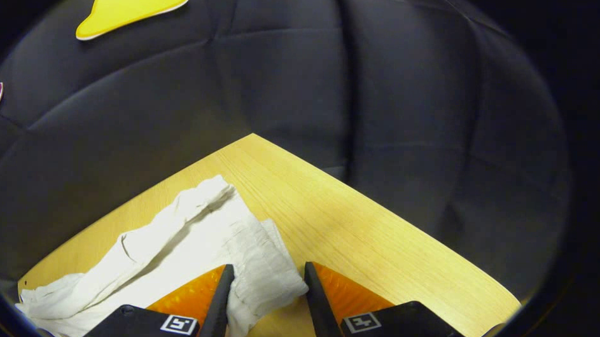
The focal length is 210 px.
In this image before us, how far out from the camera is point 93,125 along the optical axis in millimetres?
202

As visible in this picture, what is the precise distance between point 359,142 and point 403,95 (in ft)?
0.677

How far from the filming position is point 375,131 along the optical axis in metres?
0.530

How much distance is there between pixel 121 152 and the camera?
0.268 meters

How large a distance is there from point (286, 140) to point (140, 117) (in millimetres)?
387

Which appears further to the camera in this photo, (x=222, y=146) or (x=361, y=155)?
(x=361, y=155)

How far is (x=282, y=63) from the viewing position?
0.430 m

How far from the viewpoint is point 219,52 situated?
31.7cm

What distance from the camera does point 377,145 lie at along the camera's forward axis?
0.547 metres

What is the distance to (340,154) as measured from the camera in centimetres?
64.8

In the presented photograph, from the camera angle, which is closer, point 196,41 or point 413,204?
point 196,41

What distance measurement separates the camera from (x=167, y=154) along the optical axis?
349 millimetres

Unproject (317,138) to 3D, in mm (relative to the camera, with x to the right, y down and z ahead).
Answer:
(56, -103, 611)

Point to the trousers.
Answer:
(210,240)

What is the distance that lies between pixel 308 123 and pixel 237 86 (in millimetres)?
247

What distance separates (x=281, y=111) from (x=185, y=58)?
28.1 cm

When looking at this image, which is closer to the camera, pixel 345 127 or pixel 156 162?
pixel 156 162

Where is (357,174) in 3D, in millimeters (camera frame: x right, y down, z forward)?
(184, 20, 633)
